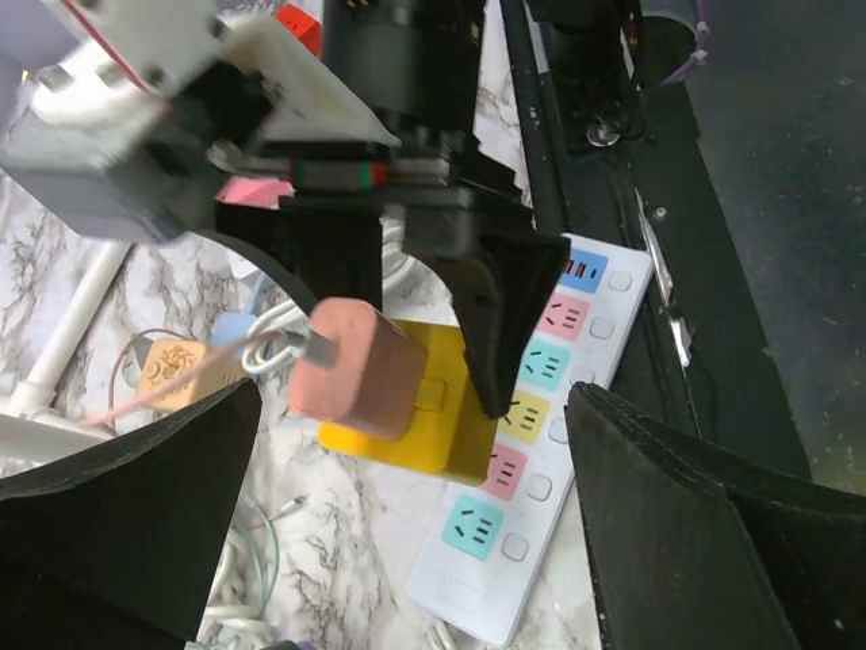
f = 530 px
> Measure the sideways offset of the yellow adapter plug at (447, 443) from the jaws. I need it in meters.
Right 0.010 meters.
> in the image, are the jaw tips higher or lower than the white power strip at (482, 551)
Higher.
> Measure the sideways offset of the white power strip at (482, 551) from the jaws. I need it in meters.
Right 0.037 meters.
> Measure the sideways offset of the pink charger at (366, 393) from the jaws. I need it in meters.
Left 0.017 meters.
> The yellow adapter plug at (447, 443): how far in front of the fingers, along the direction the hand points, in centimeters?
1.5 centimeters.
